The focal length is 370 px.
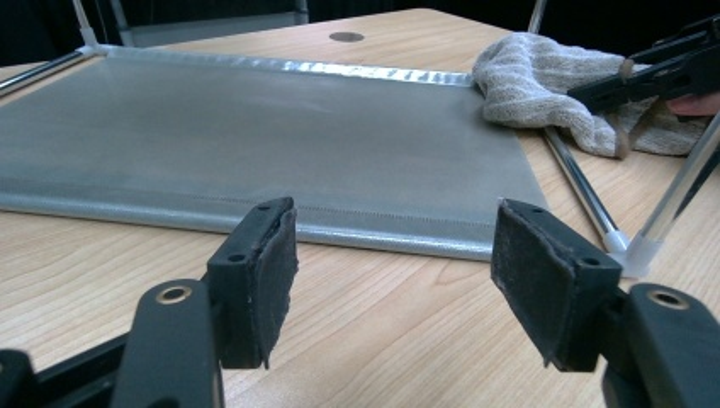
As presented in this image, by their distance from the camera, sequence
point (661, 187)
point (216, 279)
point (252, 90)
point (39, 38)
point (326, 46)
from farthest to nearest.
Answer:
point (39, 38) → point (326, 46) → point (252, 90) → point (661, 187) → point (216, 279)

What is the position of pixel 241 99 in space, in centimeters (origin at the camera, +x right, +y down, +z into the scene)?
(-11.0, -9.7, 33.9)

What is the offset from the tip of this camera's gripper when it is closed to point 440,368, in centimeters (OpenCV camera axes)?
(2.3, 6.0, 3.8)

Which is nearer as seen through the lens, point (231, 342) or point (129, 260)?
point (231, 342)

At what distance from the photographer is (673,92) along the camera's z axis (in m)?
0.258

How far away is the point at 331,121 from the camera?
314mm

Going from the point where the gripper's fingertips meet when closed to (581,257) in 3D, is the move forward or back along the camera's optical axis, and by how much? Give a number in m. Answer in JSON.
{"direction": "back", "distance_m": 0.043}

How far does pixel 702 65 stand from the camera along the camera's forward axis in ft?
0.805

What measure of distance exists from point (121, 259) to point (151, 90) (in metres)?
0.221

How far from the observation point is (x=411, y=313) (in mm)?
172

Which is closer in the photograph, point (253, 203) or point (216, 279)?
point (216, 279)

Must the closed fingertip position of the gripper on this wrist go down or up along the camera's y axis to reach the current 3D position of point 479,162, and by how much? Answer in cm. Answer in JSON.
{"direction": "up", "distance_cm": 3.9}

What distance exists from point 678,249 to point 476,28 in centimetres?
49.3

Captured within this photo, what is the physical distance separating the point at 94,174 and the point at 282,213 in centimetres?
21.4

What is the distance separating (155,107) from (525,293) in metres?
0.336

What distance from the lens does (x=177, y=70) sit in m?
0.389

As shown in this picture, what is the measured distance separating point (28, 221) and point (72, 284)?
0.068 metres

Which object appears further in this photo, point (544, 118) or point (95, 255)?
point (544, 118)

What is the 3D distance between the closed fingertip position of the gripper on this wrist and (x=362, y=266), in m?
0.083

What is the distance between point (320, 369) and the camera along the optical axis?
0.488 ft

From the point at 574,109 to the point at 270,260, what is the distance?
29.4 centimetres

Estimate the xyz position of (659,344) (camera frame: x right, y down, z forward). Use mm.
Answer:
(44, 20, 54)

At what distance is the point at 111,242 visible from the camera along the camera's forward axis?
19.8 cm

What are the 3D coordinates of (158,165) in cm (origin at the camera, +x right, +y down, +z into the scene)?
(-13.9, -2.7, 25.2)

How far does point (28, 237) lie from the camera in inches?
7.81

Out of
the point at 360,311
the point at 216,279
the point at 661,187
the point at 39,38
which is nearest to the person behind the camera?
the point at 216,279

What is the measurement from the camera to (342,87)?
14.61 inches
